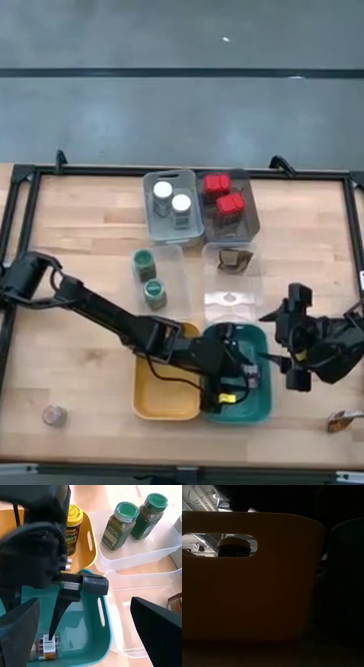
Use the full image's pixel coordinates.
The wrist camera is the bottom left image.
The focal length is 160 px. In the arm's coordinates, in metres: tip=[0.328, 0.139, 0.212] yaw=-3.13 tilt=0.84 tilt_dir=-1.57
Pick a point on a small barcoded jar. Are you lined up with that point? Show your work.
Small barcoded jar: at (45, 647)
Where the gripper would land if lowered vertically: (73, 640)
Offset right in the picture ≈ -0.049 m
Offset up in the picture ≈ -0.014 m
Picture right, in the arm's axes = (cos(yaw), sin(yaw)) = (cos(-3.13), sin(-3.13)) = (-1.000, -0.012)
Picture up, in the arm's axes = (-sin(yaw), cos(yaw)) = (0.012, -1.000)
Move = offset right · picture right + offset up · picture up = -0.049 · (-1.000, -0.012) + (-0.014) · (0.012, -1.000) = (0.049, 0.015) m
Goal = tip + move = (0.328, 0.139) + (0.049, 0.015) = (0.377, 0.154) m
Distance to move = √(0.049² + 0.015²) = 0.051 m
Lined up (within 0.02 m)? 0.051 ≥ 0.02, so no
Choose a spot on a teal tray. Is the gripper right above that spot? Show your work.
Teal tray: at (96, 637)
Where the gripper would land if lowered vertically: (73, 640)
Offset right in the picture ≈ 0.041 m
Offset up in the picture ≈ 0.005 m
Picture right, in the arm's axes = (cos(yaw), sin(yaw)) = (cos(-3.13), sin(-3.13)) = (-1.000, -0.012)
Picture up, in the arm's axes = (-sin(yaw), cos(yaw)) = (0.012, -1.000)
Move = offset right · picture right + offset up · picture up = 0.041 · (-1.000, -0.012) + 0.005 · (0.012, -1.000) = (-0.041, -0.005) m
Goal = tip + move = (0.328, 0.139) + (-0.041, -0.005) = (0.287, 0.134) m
Distance to move = √((-0.041)² + (-0.005)²) = 0.041 m
Lined up (within 0.02 m)? 0.041 ≥ 0.02, so no
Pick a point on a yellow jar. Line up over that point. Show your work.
Yellow jar: at (72, 527)
Where the gripper would land if lowered vertically: (73, 640)
Offset right in the picture ≈ -0.006 m
Offset up in the picture ≈ 0.185 m
Picture right, in the arm's axes = (cos(yaw), sin(yaw)) = (cos(-3.13), sin(-3.13)) = (-1.000, -0.012)
Picture up, in the arm's axes = (-sin(yaw), cos(yaw)) = (0.012, -1.000)
Move = offset right · picture right + offset up · picture up = -0.006 · (-1.000, -0.012) + 0.185 · (0.012, -1.000) = (0.008, -0.185) m
Goal = tip + move = (0.328, 0.139) + (0.008, -0.185) = (0.336, -0.046) m
Distance to move = √(0.008² + (-0.185)²) = 0.185 m
Lined up before the move (within 0.02 m)? 0.185 ≥ 0.02, so no
